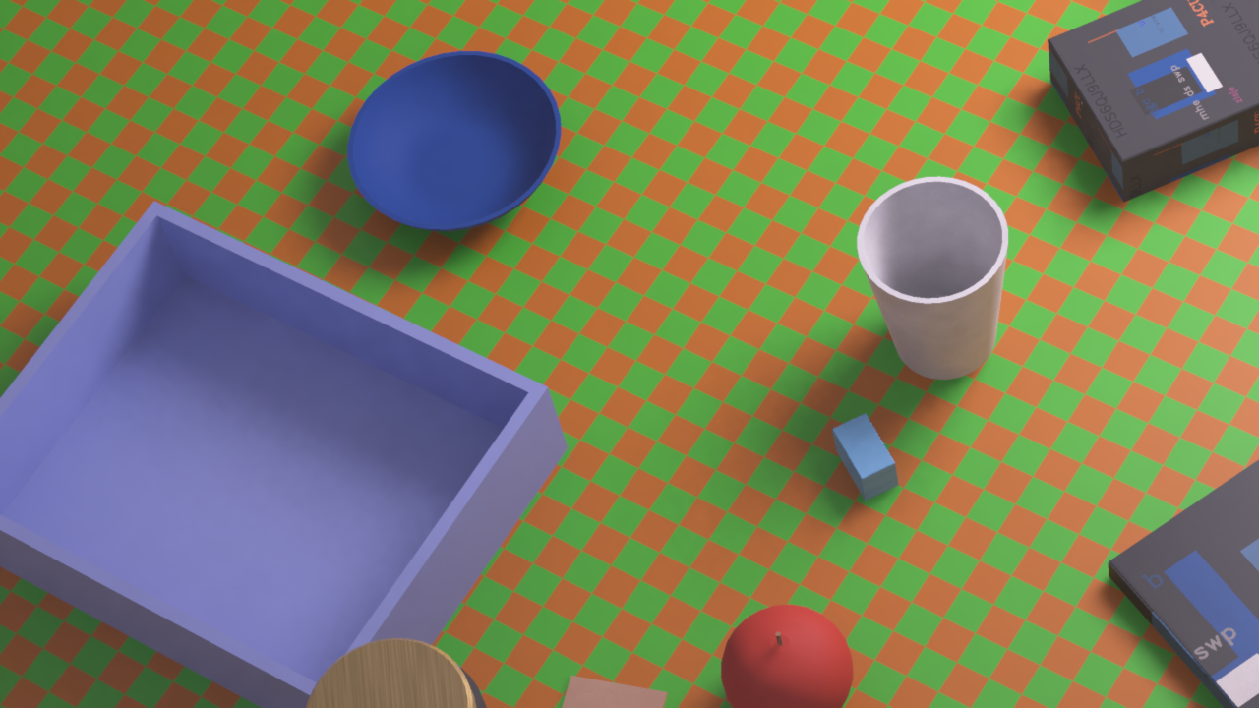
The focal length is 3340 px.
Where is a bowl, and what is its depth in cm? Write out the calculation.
Position in the image: (454, 141)
Edges: (348, 141), (559, 141)
Span in the image = 559 - 348 = 211 px
Physical span: about 12.1 cm
Distance = focal length * physical span / span in the image = 3340 * 12.1 / 211 = 191.5 cm
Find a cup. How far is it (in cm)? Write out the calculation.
Position in the image: (936, 261)
Edges: (915, 372), (941, 177)
Span in the image = sqrt((941 - 915)^2 + (372 - 177)^2) = 197 px
Physical span: about 10.9 cm
Distance = focal length * physical span / span in the image = 3340 * 10.9 / 197 = 184.8 cm
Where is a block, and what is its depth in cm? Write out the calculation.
Position in the image: (866, 456)
Edges: (846, 423), (884, 489)
Span in the image = sqrt((884 - 846)^2 + (489 - 423)^2) = 76 px
Physical span: about 4.0 cm
Distance = focal length * physical span / span in the image = 3340 * 4.0 / 76 = 175.8 cm
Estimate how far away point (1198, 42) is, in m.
1.83
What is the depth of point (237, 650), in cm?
169.3
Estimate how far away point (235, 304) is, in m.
1.88
